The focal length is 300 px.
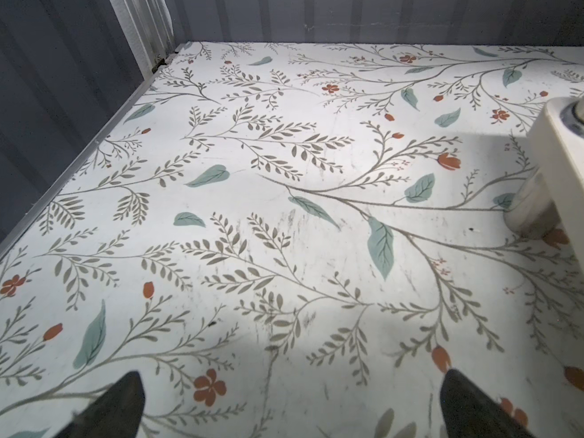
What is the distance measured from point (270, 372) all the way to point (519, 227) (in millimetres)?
156

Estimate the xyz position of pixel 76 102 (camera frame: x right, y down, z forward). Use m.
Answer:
(-0.232, -0.117, 0.321)

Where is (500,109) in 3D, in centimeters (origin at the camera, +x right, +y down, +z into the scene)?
(17.1, -8.4, 24.5)

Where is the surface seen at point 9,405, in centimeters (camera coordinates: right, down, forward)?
(-13.1, 8.1, 14.0)

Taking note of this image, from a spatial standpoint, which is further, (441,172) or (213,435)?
(441,172)

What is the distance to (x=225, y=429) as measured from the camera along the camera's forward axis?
12.9 cm

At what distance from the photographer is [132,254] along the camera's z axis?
0.186m

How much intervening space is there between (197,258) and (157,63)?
342 millimetres

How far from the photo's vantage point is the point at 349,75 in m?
0.293

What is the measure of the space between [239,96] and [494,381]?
0.892 feet

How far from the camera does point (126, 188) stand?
222mm

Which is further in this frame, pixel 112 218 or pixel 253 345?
pixel 112 218

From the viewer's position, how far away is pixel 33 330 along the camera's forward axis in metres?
0.161

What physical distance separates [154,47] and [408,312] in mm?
437

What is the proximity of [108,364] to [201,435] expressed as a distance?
0.059 metres

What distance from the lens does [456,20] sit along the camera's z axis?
33.6 cm

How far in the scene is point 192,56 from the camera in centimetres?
34.3

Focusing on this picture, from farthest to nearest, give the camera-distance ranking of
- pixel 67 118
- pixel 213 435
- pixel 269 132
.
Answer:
pixel 67 118 > pixel 269 132 > pixel 213 435

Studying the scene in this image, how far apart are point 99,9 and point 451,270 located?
16.95 inches

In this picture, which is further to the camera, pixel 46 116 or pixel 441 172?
pixel 46 116

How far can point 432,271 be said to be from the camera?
0.165 m

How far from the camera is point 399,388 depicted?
133 mm

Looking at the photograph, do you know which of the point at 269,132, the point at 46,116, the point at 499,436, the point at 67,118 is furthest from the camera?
the point at 67,118
